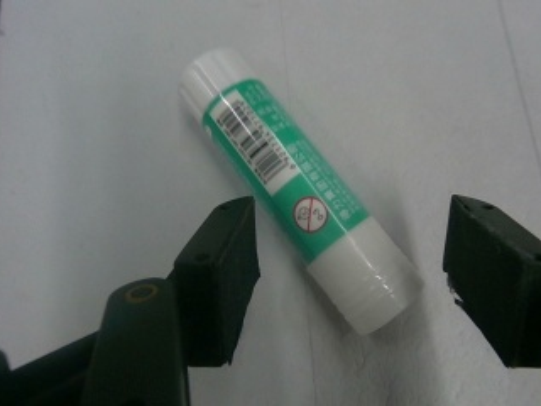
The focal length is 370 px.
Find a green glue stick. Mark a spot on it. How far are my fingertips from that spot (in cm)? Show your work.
Where the fingertips would meet: pixel (347, 223), depth ≈ 11.2 cm
Green glue stick: pixel (360, 268), depth ≈ 10.1 cm
Forward = object depth - fingertip depth = 10.1 - 11.2 = -1.1 cm
Right of the fingertips ≈ 0.3 cm
Down from the fingertips ≈ 1.2 cm
Straight-line distance = √(forward² + right² + down²) = √((-1.1)² + 0.3² + 1.2²) = 1.7 cm
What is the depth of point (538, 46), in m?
0.15
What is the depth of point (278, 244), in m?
0.13
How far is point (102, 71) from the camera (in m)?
0.14
